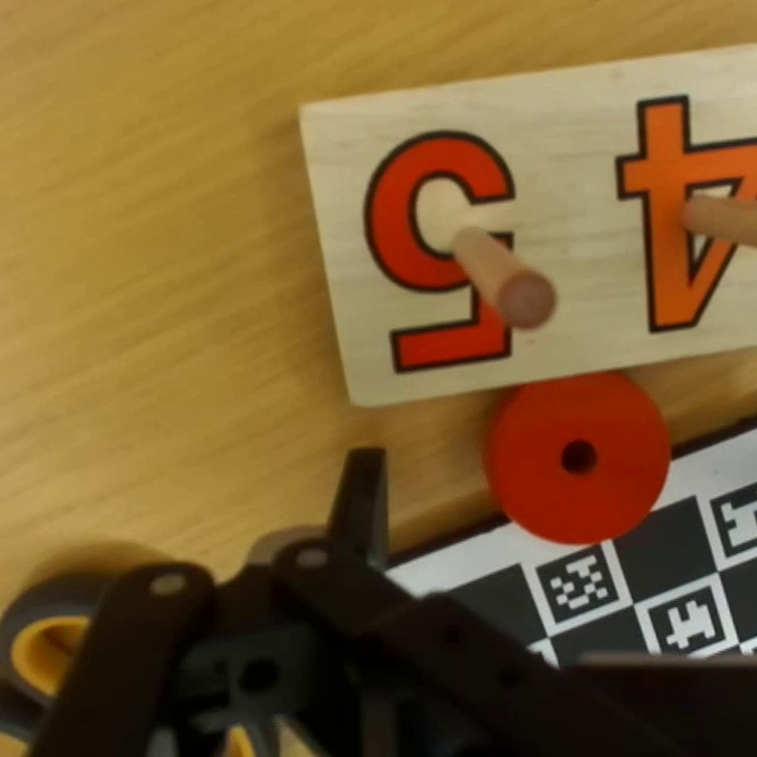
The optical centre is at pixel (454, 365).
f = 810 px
What are the camera-frame x, y, z coordinates of the orange-red circle, in inches? The axes are x right, y down, z forward. 1.0, 1.0, 6.2
